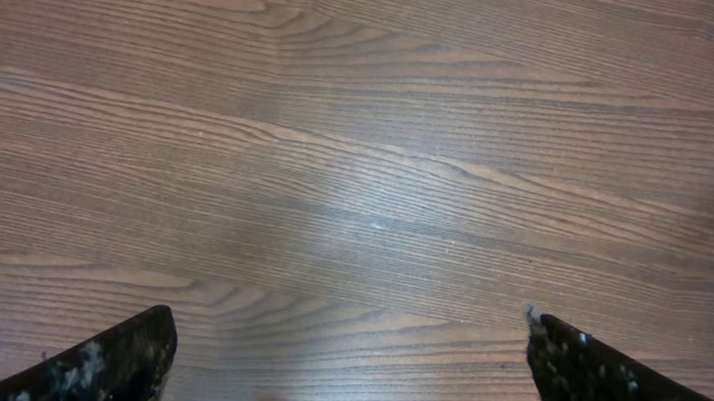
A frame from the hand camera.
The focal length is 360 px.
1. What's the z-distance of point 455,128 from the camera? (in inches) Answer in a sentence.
The depth of point 455,128 is 14.9 inches.
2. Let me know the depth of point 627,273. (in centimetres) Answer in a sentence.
The z-distance from the camera to point 627,273 is 39.0 centimetres.
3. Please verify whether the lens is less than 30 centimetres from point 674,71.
No
